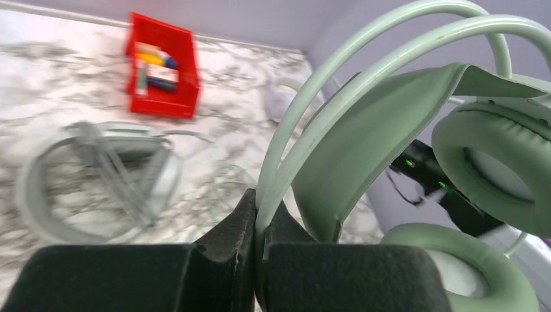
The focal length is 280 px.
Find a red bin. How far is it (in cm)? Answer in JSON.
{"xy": [163, 103], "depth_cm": 51.7}
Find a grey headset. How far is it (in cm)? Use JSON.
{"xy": [108, 143], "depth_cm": 39.2}
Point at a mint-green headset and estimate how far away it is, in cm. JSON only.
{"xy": [371, 118], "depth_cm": 10.8}
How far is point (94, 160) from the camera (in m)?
0.371
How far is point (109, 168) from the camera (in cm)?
39.1
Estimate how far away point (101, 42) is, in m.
0.537
